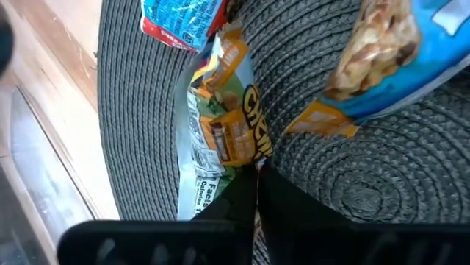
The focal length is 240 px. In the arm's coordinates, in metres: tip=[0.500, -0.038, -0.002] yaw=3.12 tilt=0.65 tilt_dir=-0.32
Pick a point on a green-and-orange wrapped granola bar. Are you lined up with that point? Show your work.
Green-and-orange wrapped granola bar: at (219, 136)
Spot straight below the gripper: (259, 176)
Error right in the picture ≈ -0.001 m
Error up in the picture ≈ 0.022 m
Picture right, in the arm's axes = (cos(yaw), sin(yaw)) = (cos(3.12), sin(3.12)) = (-1.000, 0.022)
Picture up, in the arm's axes = (-sin(yaw), cos(yaw)) = (-0.022, -1.000)
Move = error right · picture right + error up · picture up = -0.001 · (-1.000, 0.022) + 0.022 · (-0.022, -1.000) = (0.001, -0.022) m
Goal = tip + move = (0.500, -0.038) + (0.001, -0.022) = (0.501, -0.060) m
Length of the move = √(0.001² + (-0.022)²) = 0.022 m
Lined up (within 0.02 m)? 0.022 ≥ 0.02, so no
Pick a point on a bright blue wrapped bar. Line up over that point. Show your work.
Bright blue wrapped bar: at (388, 51)
Spot straight below the gripper: (259, 176)
Error right in the picture ≈ 0.049 m
Error up in the picture ≈ 0.046 m
Picture right, in the arm's axes = (cos(yaw), sin(yaw)) = (cos(3.12), sin(3.12)) = (-1.000, 0.022)
Picture up, in the arm's axes = (-sin(yaw), cos(yaw)) = (-0.022, -1.000)
Move = error right · picture right + error up · picture up = 0.049 · (-1.000, 0.022) + 0.046 · (-0.022, -1.000) = (-0.050, -0.045) m
Goal = tip + move = (0.500, -0.038) + (-0.050, -0.045) = (0.450, -0.083) m
Length of the move = √((-0.050)² + (-0.045)²) = 0.067 m
Already lined up (within 0.02 m)? 0.067 ≥ 0.02, so no
